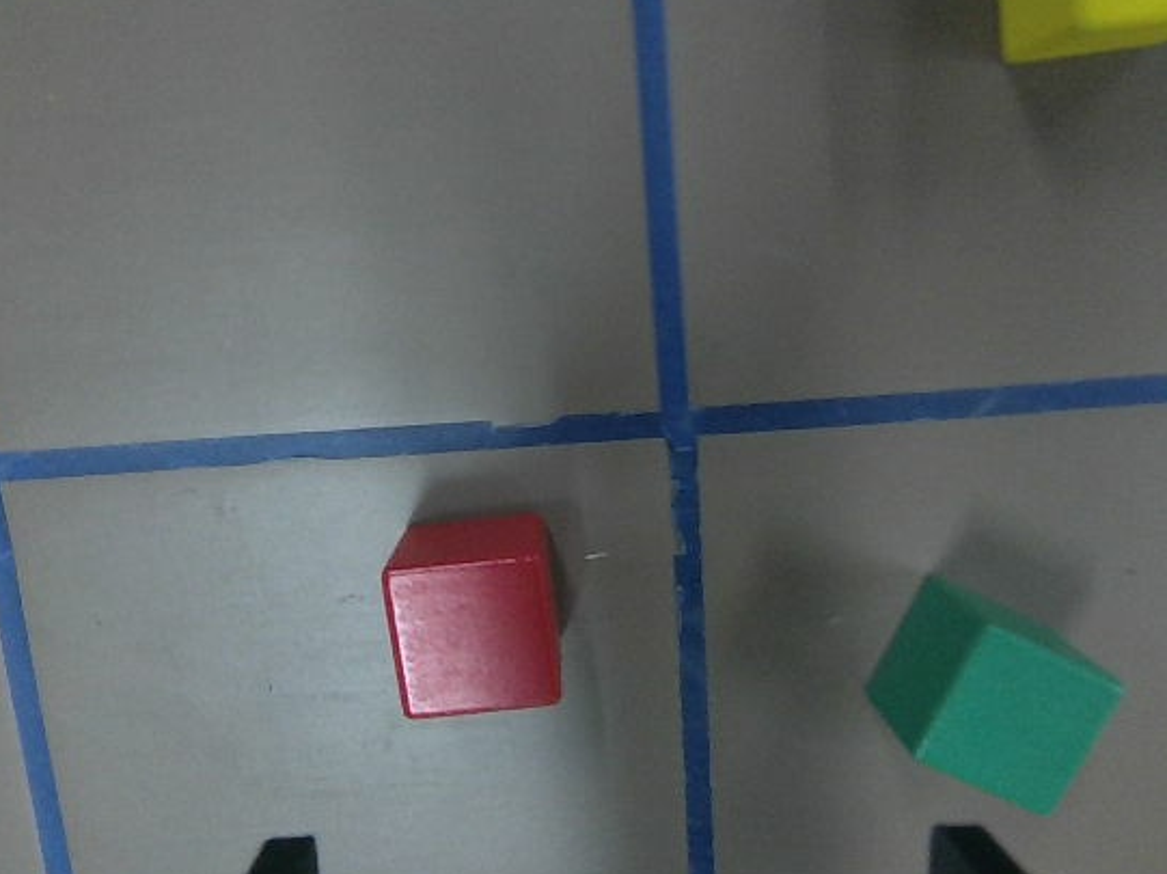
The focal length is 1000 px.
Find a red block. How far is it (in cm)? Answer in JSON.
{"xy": [469, 585], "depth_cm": 26.4}
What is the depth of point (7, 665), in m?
0.313
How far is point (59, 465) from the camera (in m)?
0.298
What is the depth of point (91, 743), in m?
0.318
